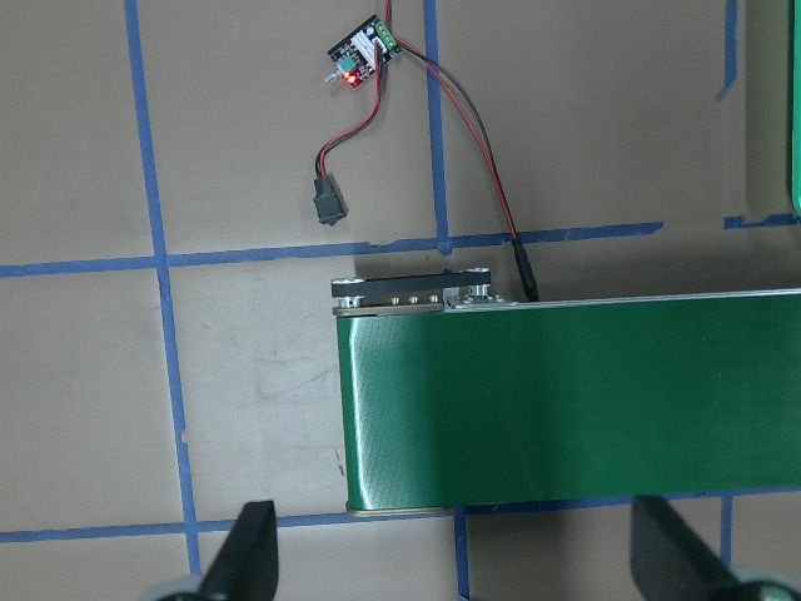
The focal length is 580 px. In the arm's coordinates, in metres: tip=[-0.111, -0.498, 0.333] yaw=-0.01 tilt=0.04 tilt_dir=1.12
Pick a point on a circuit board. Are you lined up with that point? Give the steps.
Circuit board: at (352, 55)
Going straight down, the gripper lands at: (418, 351)
Error right in the image ≈ -0.047 m
Error up in the image ≈ 0.232 m
Image right, in the arm's axes = (cos(yaw), sin(yaw)) = (cos(-0.01), sin(-0.01)) = (1.000, -0.010)
Image up, in the arm's axes = (-sin(yaw), cos(yaw)) = (0.010, 1.000)
Move = error right × image right + error up × image up = -0.047 × (1.000, -0.010) + 0.232 × (0.010, 1.000) = (-0.045, 0.232) m
Goal = tip + move = (-0.111, -0.498) + (-0.045, 0.232) = (-0.156, -0.266) m
Distance to move = √((-0.045)² + 0.232²) = 0.236 m
Lined up (within 0.02 m)? 0.236 ≥ 0.02, so no
